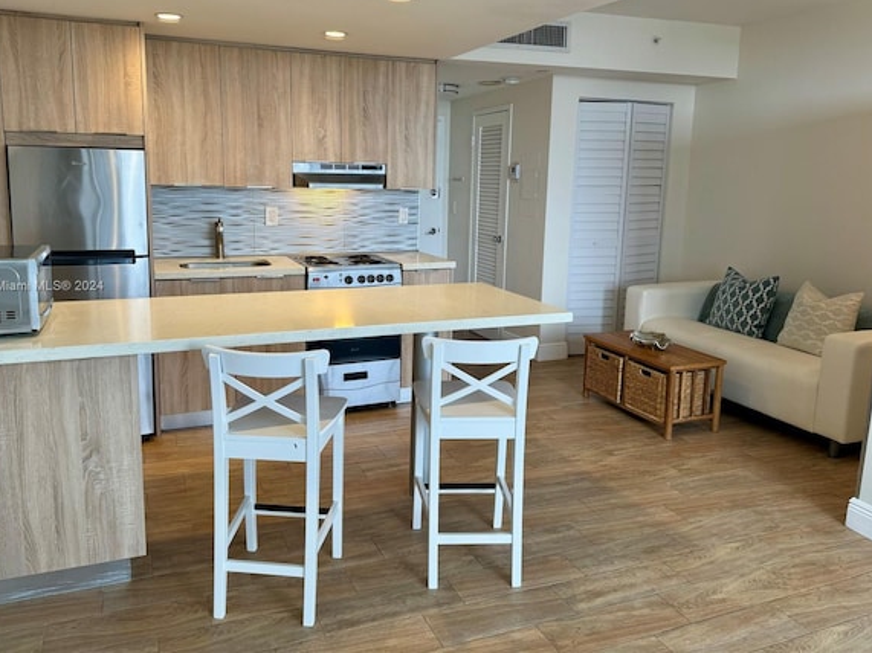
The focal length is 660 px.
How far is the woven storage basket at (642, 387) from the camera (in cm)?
404.7
